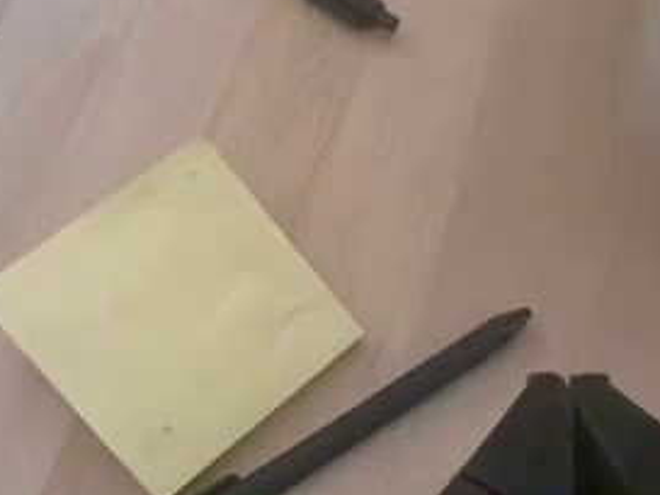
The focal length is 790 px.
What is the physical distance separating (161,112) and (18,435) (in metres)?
0.122

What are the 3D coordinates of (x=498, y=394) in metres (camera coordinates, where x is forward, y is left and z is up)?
(0.242, -0.053, -0.046)

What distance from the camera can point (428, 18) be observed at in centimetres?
31.9

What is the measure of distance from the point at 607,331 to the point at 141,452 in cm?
14.5

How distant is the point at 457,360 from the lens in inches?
9.56

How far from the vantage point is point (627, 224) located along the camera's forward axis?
26.6 centimetres

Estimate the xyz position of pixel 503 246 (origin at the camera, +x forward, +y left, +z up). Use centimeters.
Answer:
(26.7, -5.9, 0.1)

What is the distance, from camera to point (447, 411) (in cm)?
24.2

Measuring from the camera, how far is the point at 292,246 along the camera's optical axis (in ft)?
0.819

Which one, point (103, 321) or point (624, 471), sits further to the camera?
point (103, 321)

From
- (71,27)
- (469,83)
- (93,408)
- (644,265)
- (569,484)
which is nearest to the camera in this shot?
(569,484)

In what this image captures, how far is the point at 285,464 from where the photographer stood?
23.4 cm

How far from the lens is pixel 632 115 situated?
288mm

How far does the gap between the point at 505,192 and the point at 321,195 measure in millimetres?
65

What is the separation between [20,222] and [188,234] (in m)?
0.078

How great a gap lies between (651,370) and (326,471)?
107 millimetres

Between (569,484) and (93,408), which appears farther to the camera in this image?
(93,408)

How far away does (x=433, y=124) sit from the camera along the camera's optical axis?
29.4 cm

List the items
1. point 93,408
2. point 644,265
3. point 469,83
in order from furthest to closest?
point 469,83, point 644,265, point 93,408

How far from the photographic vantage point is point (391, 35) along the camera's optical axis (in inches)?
12.47

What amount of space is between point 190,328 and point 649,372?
0.464 ft

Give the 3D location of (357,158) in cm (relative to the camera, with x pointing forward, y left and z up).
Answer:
(29.0, -1.1, 3.1)

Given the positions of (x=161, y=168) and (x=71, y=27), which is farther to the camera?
(x=71, y=27)
